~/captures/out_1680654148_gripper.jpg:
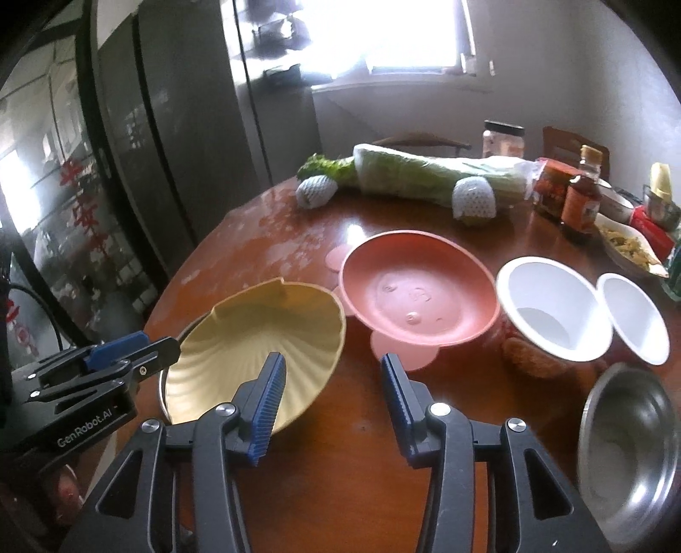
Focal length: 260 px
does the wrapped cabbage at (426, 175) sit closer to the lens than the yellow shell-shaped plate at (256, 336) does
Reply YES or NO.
NO.
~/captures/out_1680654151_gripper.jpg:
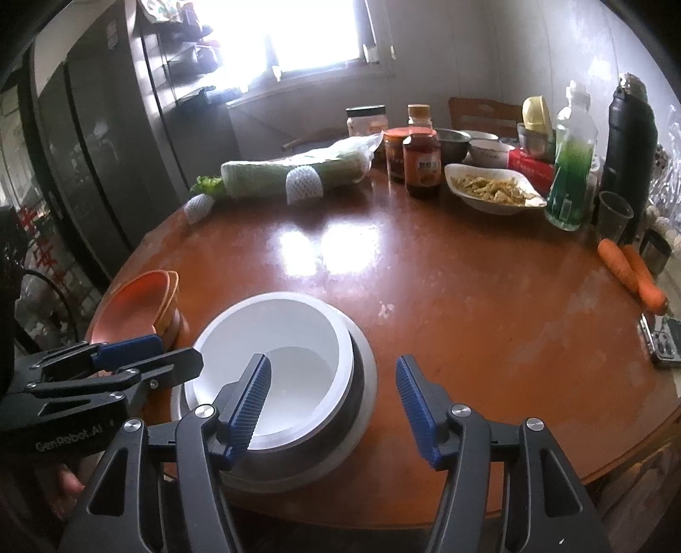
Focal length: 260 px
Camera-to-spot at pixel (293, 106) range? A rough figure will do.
1.14 m.
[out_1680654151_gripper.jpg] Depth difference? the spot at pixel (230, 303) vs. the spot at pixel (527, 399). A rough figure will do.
0.13 m.
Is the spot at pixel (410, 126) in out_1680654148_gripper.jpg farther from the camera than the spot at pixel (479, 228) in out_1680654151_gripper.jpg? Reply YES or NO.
YES.
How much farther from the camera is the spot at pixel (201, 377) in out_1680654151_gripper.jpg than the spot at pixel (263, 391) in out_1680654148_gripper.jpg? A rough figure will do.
0.06 m.
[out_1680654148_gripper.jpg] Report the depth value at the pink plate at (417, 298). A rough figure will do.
0.23 m.
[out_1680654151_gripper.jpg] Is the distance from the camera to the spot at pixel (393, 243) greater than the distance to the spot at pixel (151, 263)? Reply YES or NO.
NO.
